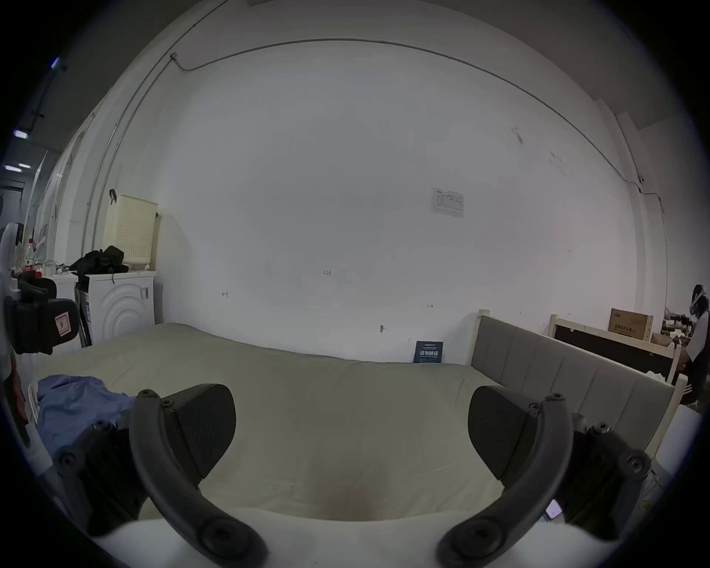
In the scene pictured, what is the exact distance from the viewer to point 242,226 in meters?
1.112

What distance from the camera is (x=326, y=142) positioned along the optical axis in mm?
1090

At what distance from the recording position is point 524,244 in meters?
1.161

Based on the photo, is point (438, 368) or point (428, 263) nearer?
point (438, 368)

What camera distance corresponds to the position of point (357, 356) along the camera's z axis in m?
1.165

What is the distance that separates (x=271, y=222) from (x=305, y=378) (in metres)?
0.854

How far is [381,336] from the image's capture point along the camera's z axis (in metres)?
1.166

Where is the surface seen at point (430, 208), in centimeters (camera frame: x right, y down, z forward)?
(44.5, -44.8, 113.8)

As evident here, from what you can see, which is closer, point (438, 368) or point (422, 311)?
point (438, 368)

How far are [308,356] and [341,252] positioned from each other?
59.1 cm

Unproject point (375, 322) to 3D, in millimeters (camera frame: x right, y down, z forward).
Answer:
(116, 212, 1162)

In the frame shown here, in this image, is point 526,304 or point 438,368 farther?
point 526,304

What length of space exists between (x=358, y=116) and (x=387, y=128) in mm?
208

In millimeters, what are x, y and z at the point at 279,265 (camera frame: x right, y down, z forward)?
(-424, -107, 1130)

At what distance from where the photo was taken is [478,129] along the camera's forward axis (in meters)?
1.100

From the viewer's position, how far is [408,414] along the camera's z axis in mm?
625

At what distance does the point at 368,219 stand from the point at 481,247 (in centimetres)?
72.9

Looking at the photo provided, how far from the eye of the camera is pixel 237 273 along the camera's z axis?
112.7 centimetres

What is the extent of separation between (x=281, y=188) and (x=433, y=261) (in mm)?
983

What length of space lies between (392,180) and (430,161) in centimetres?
30.0

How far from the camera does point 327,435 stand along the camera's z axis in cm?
49.7
